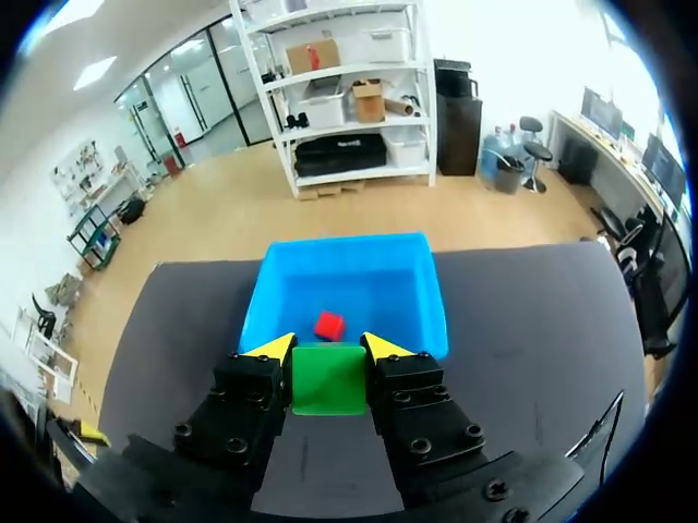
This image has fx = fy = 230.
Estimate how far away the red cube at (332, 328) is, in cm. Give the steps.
Actual size ≈ 3.5 cm
Edge pixels: (317, 321), (343, 333)
Apparent size = √((343 - 317)² + (333 - 321)²) = 29 px
Depth = focal length × actual size / apparent size = 230 × 3.5 / 29 = 27.8 cm
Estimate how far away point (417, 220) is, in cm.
143.5
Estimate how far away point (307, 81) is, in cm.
143.4
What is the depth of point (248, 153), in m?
2.92
